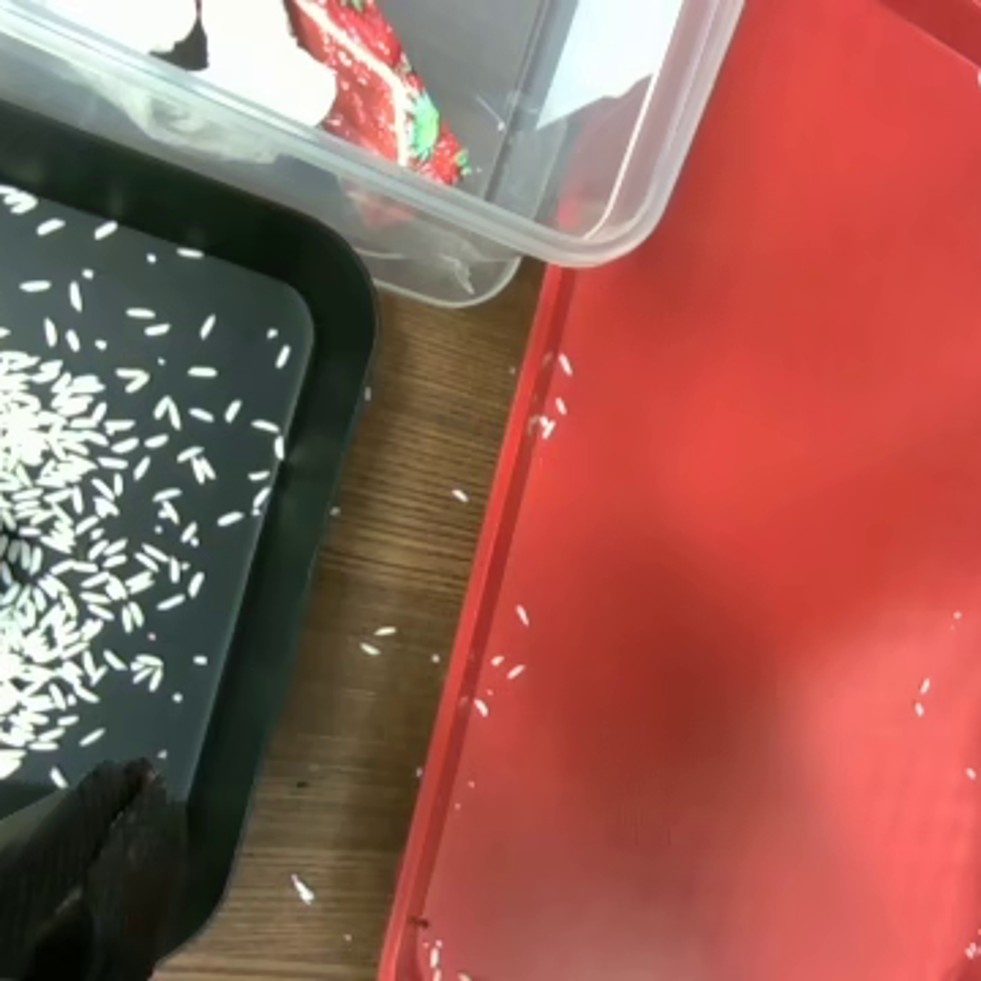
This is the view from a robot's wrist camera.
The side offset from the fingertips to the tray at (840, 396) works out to 3.5 inches right.
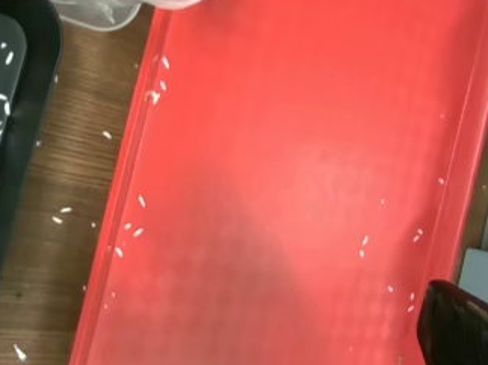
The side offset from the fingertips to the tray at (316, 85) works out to 3.5 inches right.
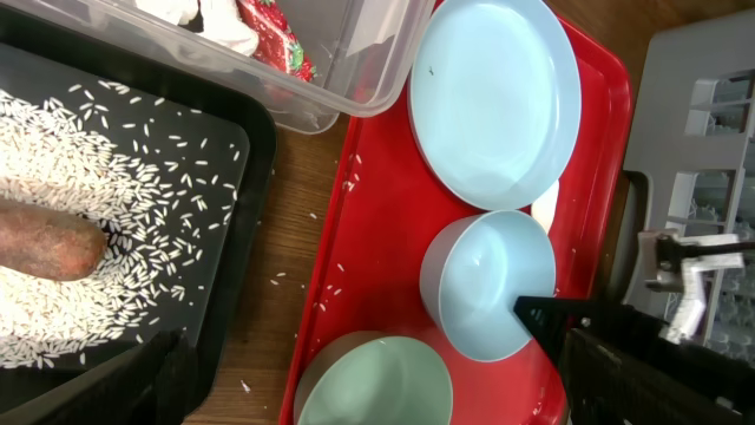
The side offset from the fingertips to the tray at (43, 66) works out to 6.9 inches left.
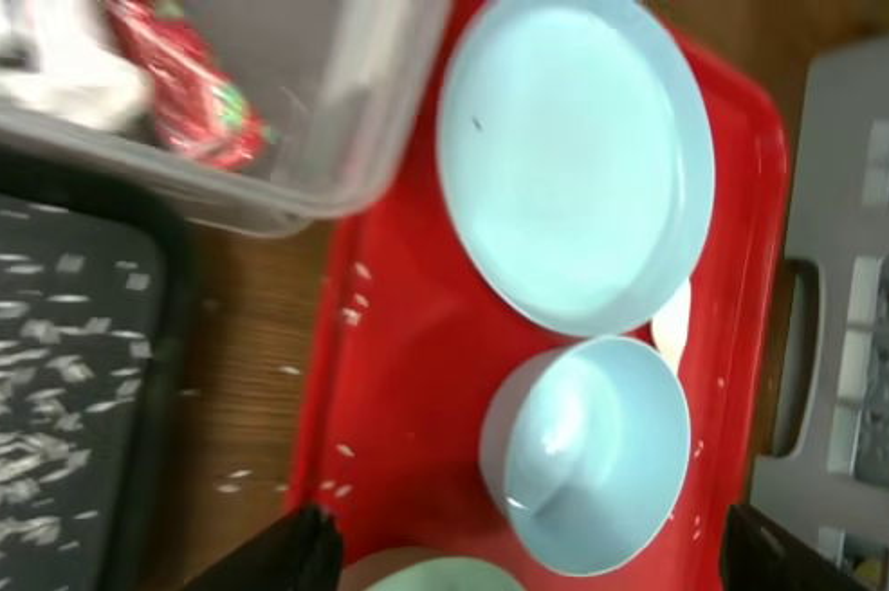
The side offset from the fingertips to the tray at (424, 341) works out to 2.0 inches left.
